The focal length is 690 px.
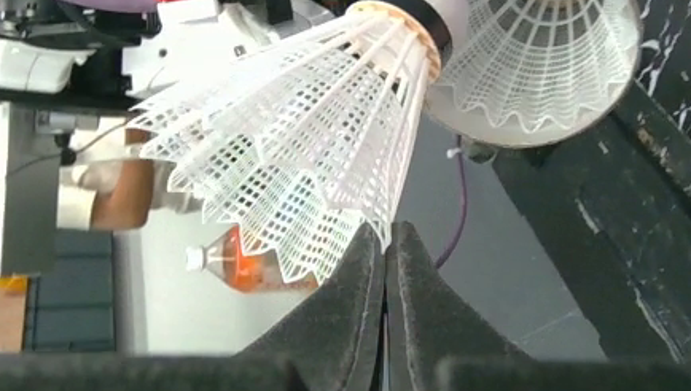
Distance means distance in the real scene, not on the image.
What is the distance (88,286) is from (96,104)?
218.9 cm

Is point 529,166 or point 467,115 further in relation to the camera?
point 529,166

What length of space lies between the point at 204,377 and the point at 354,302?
6.3 centimetres

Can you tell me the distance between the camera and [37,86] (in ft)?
1.763

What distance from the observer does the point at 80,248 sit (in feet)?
8.884

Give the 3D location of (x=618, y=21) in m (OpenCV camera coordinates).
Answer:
(0.074, -0.047, 0.178)

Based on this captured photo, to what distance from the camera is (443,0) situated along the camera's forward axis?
0.175m

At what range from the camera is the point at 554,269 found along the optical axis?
1.725 feet

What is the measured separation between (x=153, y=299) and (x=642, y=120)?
2.409m

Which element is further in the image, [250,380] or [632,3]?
[632,3]

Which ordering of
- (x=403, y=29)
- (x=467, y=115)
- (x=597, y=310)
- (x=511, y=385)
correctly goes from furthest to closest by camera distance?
1. (x=597, y=310)
2. (x=467, y=115)
3. (x=403, y=29)
4. (x=511, y=385)

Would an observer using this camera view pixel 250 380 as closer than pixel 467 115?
Yes

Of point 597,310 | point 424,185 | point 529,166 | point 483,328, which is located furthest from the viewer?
point 424,185

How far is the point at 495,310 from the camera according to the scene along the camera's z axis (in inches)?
23.58

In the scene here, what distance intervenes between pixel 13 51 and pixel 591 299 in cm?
44.2

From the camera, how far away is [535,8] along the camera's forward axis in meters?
0.201

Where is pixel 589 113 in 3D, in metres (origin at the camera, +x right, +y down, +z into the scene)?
(0.071, -0.024, 0.193)

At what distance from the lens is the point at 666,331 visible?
1.393ft

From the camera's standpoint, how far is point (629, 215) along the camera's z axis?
459 millimetres

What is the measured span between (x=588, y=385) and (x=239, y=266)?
0.878 m

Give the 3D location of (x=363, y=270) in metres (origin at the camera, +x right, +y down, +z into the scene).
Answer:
(0.003, 0.012, 0.109)

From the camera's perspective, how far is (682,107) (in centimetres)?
41.1

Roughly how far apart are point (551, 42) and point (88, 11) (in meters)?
0.226
